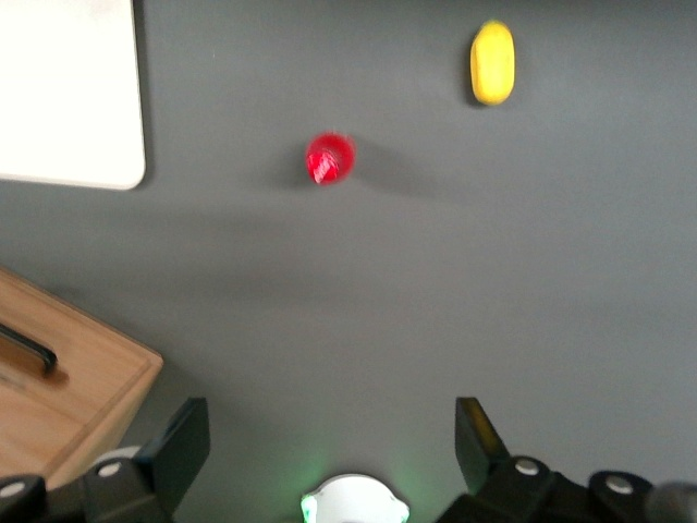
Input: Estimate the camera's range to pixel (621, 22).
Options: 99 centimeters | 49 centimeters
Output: 49 centimeters
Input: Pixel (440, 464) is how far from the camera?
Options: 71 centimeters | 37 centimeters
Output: 71 centimeters
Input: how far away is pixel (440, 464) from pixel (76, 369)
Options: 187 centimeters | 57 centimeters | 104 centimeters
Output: 57 centimeters
